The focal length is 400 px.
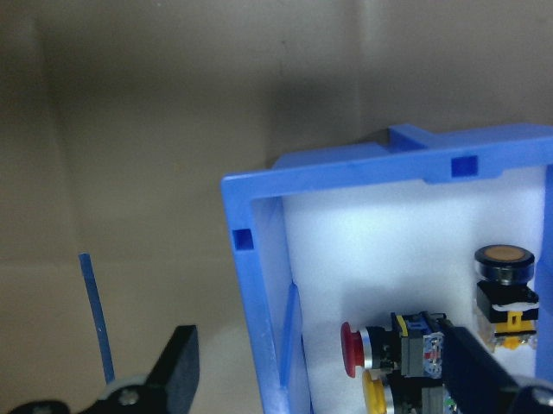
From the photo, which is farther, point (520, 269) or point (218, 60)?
point (218, 60)

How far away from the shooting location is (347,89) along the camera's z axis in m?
0.28

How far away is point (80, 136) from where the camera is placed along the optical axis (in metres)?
0.31

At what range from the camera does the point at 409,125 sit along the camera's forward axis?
283mm

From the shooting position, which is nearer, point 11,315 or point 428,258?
point 428,258

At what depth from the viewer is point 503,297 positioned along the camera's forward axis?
25.4 cm

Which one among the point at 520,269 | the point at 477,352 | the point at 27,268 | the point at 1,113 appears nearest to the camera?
the point at 477,352

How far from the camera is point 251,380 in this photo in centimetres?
35.3

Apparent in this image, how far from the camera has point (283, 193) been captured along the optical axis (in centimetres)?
16.7

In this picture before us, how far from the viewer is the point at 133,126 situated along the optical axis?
30.5 cm

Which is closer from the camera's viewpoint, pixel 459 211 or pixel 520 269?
pixel 520 269

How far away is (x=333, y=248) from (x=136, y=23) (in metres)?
0.21

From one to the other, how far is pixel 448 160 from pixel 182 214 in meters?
0.22

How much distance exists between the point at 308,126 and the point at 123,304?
219mm

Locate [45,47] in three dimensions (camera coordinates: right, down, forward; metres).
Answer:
(-0.174, -0.119, 0.295)

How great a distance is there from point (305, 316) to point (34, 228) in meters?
0.24

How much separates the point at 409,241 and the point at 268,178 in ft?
0.52

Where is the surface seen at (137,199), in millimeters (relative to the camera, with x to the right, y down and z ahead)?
(-114, -6, 320)

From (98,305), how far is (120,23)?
9.09 inches

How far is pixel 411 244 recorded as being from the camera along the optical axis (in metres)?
0.29

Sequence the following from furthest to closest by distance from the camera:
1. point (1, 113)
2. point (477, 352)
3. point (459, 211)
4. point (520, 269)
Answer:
1. point (1, 113)
2. point (459, 211)
3. point (520, 269)
4. point (477, 352)

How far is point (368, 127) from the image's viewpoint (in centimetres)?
29.0

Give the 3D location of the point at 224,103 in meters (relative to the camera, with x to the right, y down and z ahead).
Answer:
(-0.041, -0.077, 0.294)
